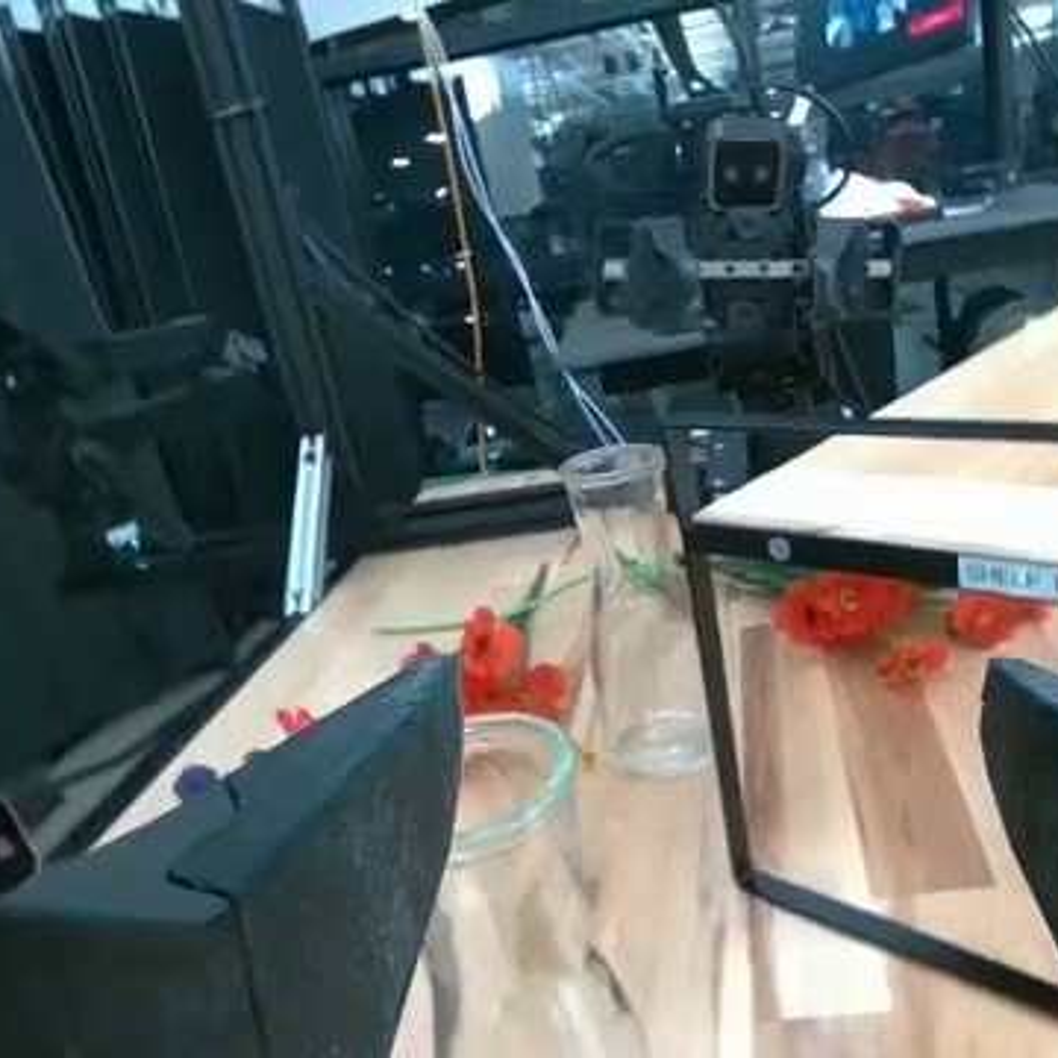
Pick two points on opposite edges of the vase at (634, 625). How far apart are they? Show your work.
Real size: about 15.3 cm
Endpoints: (603, 447), (661, 777)
Size in pixels = sqrt((661 - 603)^2 + (777 - 447)^2) = 335 px
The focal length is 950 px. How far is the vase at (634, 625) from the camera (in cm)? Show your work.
Depth = focal length * real size / size in pixels = 950 * 15.3 / 335 = 43.4 cm
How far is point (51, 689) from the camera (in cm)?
242.9
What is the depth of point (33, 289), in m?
2.261
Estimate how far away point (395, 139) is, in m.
3.429
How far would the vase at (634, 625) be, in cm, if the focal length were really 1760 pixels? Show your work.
Depth = focal length * real size / size in pixels = 1760 * 15.3 / 335 = 80.4 cm
